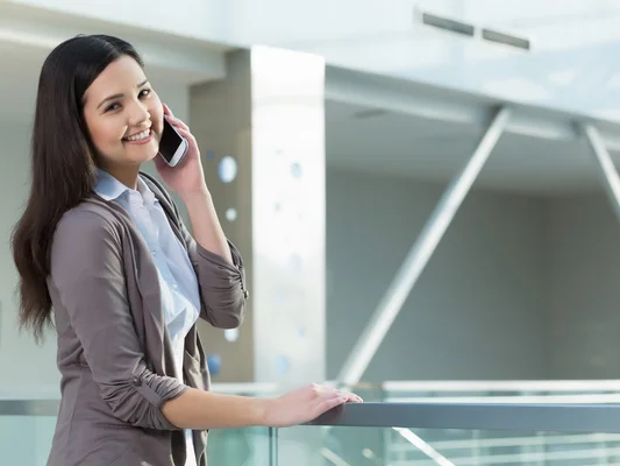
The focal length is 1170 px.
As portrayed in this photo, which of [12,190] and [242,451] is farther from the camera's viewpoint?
[12,190]

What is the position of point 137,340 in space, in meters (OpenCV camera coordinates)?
(-0.28, 0.18, 1.94)

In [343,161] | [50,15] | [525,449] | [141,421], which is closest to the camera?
[141,421]

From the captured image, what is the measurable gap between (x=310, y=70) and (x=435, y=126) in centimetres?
286

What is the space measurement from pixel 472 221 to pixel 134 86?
50.2 feet

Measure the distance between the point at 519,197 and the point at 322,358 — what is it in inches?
371

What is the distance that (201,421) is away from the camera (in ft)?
6.39

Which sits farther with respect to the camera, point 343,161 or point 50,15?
point 343,161

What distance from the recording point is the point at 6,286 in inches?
457

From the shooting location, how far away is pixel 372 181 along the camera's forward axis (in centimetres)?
1555

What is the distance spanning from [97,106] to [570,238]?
16794mm

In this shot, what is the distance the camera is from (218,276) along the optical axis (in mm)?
2204

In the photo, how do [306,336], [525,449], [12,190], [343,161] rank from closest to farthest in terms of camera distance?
[525,449] < [306,336] < [12,190] < [343,161]

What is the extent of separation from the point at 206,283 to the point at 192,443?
297 millimetres

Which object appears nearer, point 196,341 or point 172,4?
point 196,341

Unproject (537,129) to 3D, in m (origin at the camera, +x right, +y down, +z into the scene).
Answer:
(2.33, -1.05, 12.00)

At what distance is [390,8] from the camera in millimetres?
9780

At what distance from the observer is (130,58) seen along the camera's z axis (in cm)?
210

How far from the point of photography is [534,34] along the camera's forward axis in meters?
11.3

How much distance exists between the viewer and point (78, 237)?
193 cm

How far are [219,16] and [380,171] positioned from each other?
7103 mm

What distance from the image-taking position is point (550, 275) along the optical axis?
729 inches

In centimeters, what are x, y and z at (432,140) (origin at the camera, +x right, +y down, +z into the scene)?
(132, -100, 1271)
